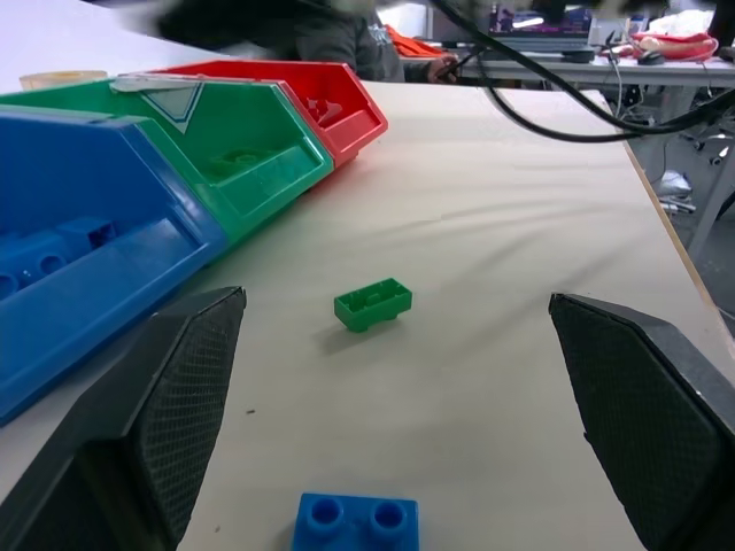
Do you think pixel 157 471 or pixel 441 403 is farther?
pixel 441 403

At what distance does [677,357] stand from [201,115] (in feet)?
1.086

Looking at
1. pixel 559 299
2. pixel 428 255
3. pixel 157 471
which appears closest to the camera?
pixel 157 471

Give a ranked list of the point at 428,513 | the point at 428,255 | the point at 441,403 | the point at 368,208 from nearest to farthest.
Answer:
the point at 428,513, the point at 441,403, the point at 428,255, the point at 368,208

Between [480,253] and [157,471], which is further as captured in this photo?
[480,253]

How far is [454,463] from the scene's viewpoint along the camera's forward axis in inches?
5.54

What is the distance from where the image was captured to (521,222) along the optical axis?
29.5 centimetres

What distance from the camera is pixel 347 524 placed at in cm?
11.6

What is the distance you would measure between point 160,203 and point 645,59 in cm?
159.7

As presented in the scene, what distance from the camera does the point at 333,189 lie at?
34.8cm

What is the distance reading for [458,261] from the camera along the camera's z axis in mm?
252

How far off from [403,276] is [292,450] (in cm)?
11.8

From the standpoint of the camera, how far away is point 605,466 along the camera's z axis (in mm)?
80

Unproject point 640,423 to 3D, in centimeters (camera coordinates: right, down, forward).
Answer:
(4.4, 2.3, 7.1)

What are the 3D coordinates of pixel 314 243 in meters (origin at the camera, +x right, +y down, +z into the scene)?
(-0.031, -0.020, 0.272)

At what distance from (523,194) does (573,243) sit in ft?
0.261

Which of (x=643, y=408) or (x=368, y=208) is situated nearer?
(x=643, y=408)

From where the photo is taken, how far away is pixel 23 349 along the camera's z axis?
0.138 metres

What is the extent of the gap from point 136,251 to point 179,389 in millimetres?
132

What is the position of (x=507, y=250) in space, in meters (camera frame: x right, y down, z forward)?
(0.082, -0.016, 0.262)

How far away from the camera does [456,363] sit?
182 mm

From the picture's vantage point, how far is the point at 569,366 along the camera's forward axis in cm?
9.5
